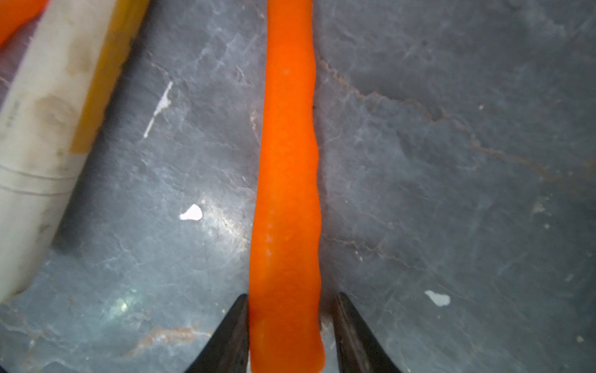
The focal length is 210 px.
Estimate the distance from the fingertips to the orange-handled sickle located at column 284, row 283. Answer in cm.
Approximately 2.5 cm.
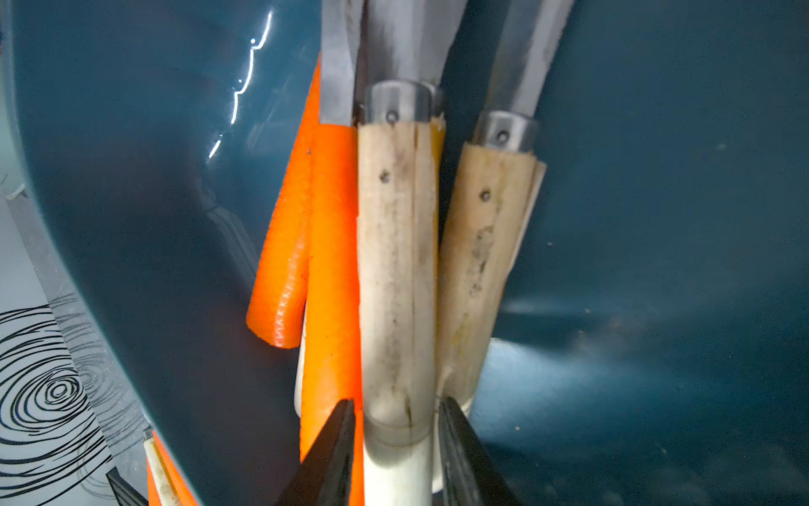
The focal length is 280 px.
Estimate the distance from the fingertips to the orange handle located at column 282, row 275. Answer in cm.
Approximately 7.5 cm.
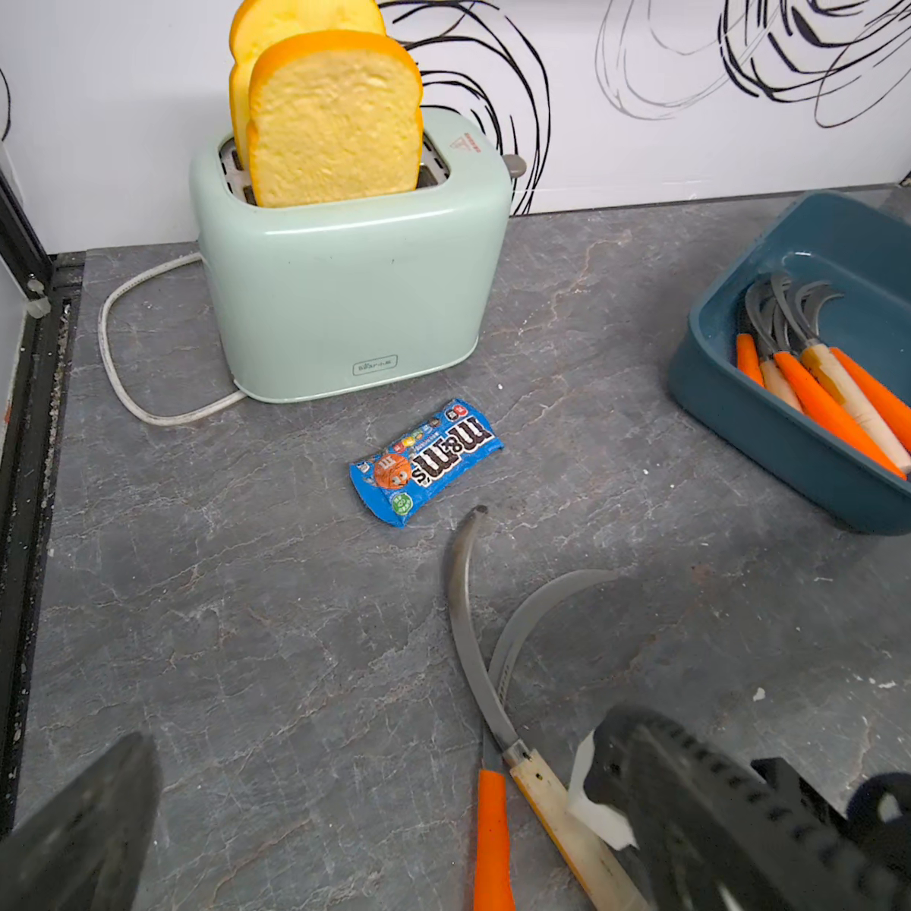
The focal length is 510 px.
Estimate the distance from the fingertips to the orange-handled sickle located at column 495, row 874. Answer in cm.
Approximately 24.9 cm.
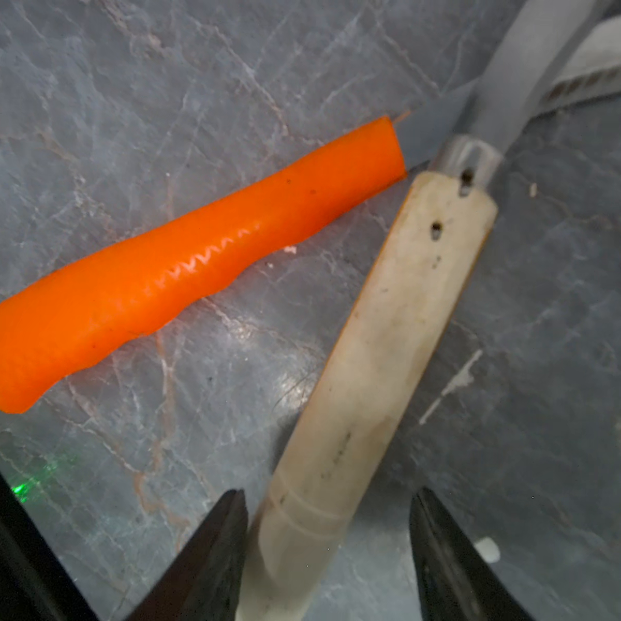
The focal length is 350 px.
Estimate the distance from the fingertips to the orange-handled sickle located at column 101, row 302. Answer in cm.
Approximately 8.5 cm.
